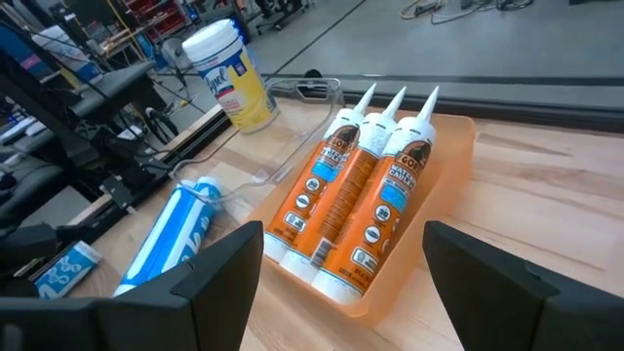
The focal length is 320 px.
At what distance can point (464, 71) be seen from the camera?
2.090 meters

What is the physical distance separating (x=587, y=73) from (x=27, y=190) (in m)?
2.445

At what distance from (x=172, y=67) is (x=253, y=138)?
14.776ft

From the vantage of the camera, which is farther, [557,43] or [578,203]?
[557,43]

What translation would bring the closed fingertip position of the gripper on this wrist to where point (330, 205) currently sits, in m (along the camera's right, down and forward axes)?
(0.009, 0.016, 0.232)

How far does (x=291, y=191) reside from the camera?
388 millimetres

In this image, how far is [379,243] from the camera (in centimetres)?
30.4

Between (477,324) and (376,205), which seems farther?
(376,205)

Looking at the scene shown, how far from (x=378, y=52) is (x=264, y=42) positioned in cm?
218.2

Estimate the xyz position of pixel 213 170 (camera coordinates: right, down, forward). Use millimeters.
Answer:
(-201, -6, 636)

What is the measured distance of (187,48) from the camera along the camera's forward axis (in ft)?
1.930

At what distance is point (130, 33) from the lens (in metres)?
4.235

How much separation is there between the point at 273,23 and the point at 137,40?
1896 millimetres

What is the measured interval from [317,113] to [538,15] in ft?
8.237

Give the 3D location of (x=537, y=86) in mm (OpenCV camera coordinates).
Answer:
(1216, -468, 1678)

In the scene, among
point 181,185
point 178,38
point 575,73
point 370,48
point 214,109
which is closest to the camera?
point 181,185

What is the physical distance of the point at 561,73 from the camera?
67.22 inches

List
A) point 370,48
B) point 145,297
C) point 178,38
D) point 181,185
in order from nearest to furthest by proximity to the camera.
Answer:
point 145,297, point 181,185, point 370,48, point 178,38

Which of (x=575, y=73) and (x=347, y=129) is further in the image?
(x=575, y=73)

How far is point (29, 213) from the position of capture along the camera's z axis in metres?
0.923

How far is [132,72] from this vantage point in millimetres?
1154

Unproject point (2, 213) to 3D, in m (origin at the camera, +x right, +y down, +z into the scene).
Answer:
(-0.875, 0.113, 0.882)

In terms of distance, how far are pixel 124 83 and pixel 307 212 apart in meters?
1.048

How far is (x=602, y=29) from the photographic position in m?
1.862

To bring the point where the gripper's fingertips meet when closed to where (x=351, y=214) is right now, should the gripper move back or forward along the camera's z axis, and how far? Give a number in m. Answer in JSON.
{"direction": "forward", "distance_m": 0.216}

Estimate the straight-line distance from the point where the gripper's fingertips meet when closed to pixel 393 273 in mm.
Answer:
191

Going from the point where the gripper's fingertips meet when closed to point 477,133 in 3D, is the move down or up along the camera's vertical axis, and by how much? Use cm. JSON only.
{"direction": "up", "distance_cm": 7.2}
